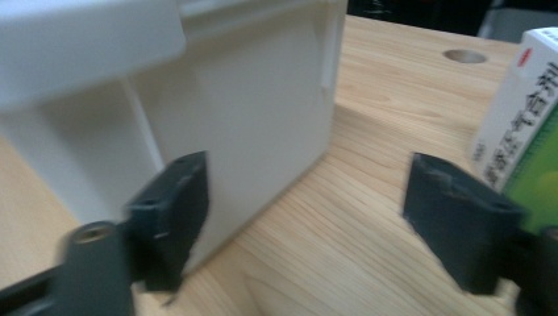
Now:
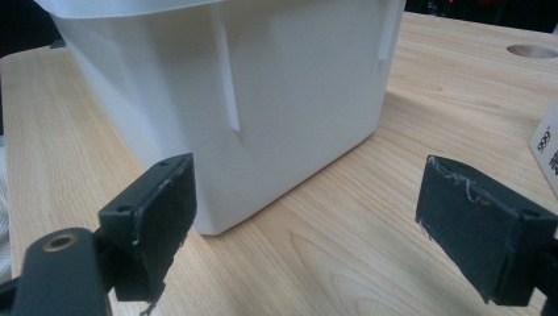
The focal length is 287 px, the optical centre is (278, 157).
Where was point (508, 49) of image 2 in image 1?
[444, 54]
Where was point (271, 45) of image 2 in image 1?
[201, 96]
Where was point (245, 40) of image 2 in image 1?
[168, 98]
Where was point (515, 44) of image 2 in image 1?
[449, 49]
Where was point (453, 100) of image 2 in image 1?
[399, 111]
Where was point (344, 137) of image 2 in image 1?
[294, 164]
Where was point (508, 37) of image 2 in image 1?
[443, 42]
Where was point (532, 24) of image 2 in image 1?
[464, 20]
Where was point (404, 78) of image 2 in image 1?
[353, 89]
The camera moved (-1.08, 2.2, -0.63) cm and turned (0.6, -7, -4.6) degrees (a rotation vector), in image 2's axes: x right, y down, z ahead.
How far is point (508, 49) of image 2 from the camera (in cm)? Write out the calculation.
In image 1: (444, 54)
Lens distortion: small
Corrected for the turn = (444, 54) rotated by (-0.6, 7, 4.6) degrees = (502, 65)
Parallax in y = 65 - 49 = 16 px
Pixels from centre = 65 - 157 = -92 px
Depth = (focal length * move down - pixels from centre * move ahead) / parallax = (287 * 2.2 - (-92) * (-0.63)) / 16 = (631.4 - 57.96) / 16 = 573.44 / 16 = 35.8 cm
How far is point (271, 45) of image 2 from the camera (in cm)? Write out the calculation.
In image 1: (201, 96)
Lens distortion: small
Corrected for the turn = (201, 96) rotated by (-0.6, 7, 4.6) degrees = (242, 96)
Parallax in y = 96 - 45 = 51 px
Pixels from centre = 96 - 157 = -61 px
Depth = (focal length * move down - pixels from centre * move ahead) / parallax = (287 * 2.2 - (-61) * (-0.63)) / 51 = (631.4 - 38.43) / 51 = 592.97 / 51 = 11.6 cm
